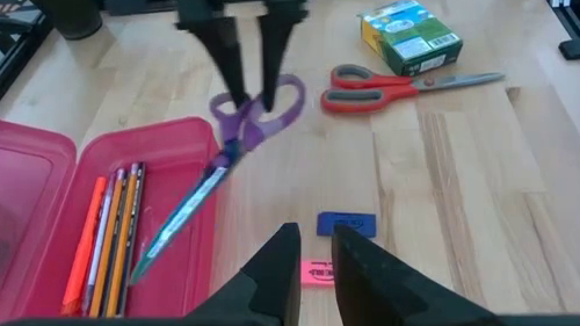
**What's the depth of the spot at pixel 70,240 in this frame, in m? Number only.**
0.331

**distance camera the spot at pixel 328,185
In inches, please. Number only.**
13.8

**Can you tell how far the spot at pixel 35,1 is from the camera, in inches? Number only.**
20.3

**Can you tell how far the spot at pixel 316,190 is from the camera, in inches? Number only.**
13.7

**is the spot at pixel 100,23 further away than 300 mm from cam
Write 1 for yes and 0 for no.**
1

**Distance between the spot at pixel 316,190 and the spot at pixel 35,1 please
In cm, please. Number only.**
48.0

